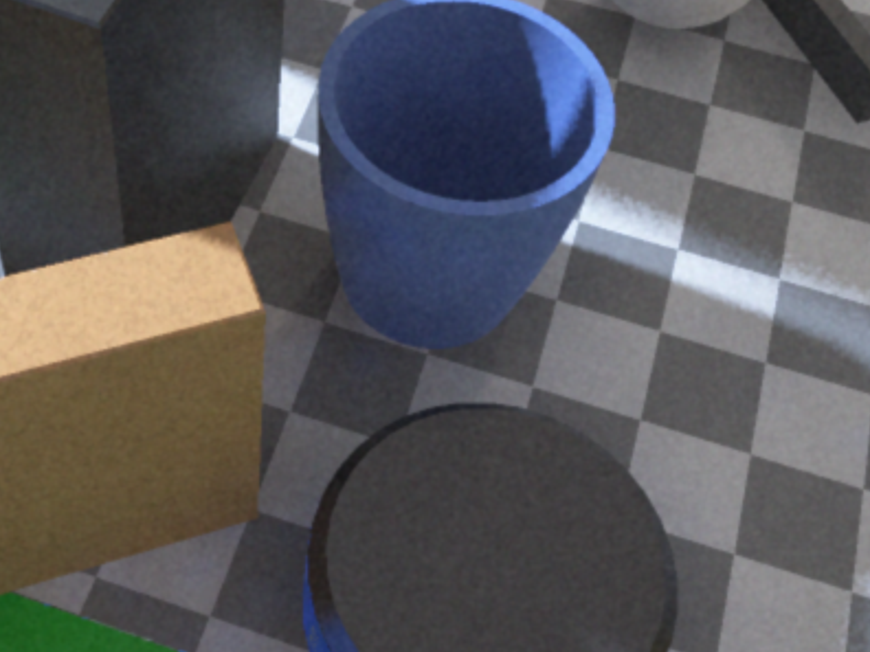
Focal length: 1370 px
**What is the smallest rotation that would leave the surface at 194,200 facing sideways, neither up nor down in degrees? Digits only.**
0

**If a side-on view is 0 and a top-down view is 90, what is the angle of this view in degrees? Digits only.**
57

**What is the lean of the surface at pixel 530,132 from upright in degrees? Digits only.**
7

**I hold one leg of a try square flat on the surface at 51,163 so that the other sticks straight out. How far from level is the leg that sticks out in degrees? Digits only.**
0

